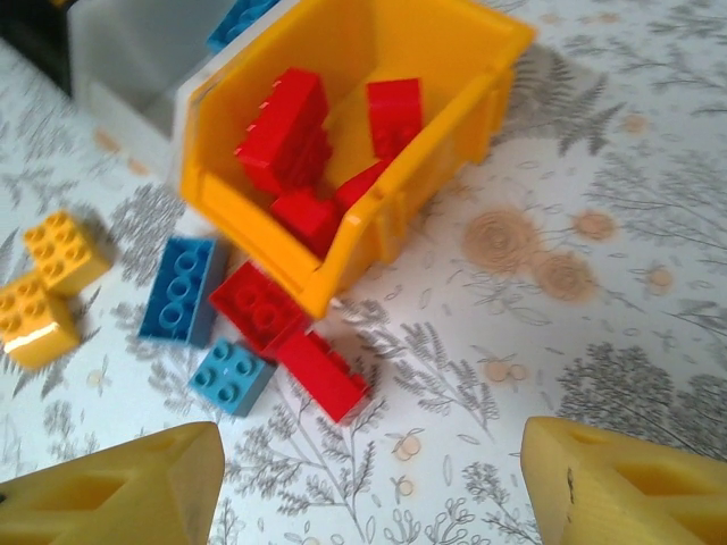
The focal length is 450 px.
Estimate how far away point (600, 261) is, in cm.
25.4
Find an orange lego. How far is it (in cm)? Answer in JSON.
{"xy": [69, 261], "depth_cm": 27.2}
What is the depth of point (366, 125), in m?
0.304
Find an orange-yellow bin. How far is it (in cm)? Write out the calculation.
Position in the image: (460, 45)
Opposite edges: (268, 30), (439, 188)
Size in pixels = √((439 - 268)² + (188 - 30)²) = 233 px
Real size ≈ 12.9 cm
Distance = focal length × real size / size in pixels = 450 × 12.9 / 233 = 24.9 cm
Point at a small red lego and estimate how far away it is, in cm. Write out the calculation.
Position in the image: (319, 368)
Opposite edges: (308, 391), (341, 358)
Size in pixels = √((341 - 308)² + (391 - 358)²) = 47 px
Real size ≈ 2.3 cm
Distance = focal length × real size / size in pixels = 450 × 2.3 / 47 = 22.0 cm
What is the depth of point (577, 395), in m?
0.229
